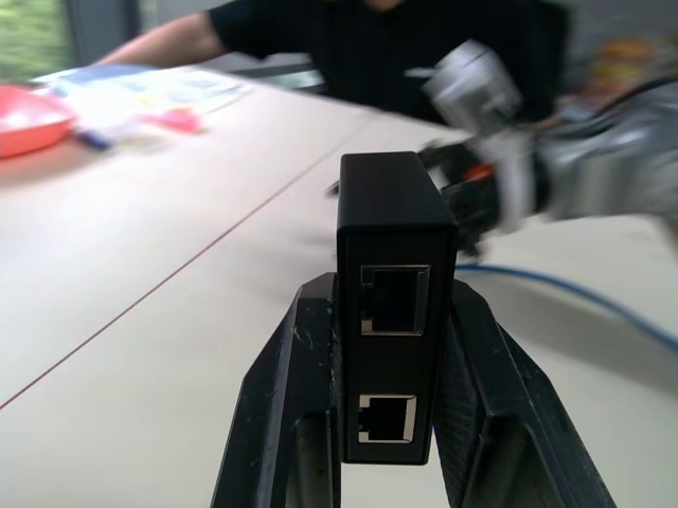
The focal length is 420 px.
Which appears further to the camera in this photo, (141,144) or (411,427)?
(141,144)

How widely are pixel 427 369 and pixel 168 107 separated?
0.613 m

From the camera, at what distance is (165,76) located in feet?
2.440

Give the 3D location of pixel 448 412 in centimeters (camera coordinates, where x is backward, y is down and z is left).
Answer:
(-7.5, 2.8, -2.0)

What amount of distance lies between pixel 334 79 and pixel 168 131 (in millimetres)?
416

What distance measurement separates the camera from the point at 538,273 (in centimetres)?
36.3

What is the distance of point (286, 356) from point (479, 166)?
25.4cm

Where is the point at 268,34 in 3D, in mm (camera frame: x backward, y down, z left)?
(-829, -445, 141)

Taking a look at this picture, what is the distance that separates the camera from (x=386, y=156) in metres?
0.107

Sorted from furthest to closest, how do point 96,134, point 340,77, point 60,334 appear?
point 340,77 > point 96,134 > point 60,334

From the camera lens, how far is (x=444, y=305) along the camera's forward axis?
0.074m

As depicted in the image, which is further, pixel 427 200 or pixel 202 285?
pixel 202 285

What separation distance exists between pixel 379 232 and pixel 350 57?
827mm

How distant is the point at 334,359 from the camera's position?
0.068 m

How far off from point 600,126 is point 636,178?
1.68 inches

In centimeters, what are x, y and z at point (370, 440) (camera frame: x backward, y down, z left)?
(-8.8, 3.9, -0.7)

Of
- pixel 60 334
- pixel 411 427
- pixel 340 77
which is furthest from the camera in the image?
pixel 340 77

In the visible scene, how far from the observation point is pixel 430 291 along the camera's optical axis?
74 millimetres

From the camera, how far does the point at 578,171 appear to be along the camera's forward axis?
27.1 cm

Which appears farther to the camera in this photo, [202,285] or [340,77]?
[340,77]

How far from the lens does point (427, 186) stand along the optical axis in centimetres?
8.7

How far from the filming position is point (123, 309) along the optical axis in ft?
0.910
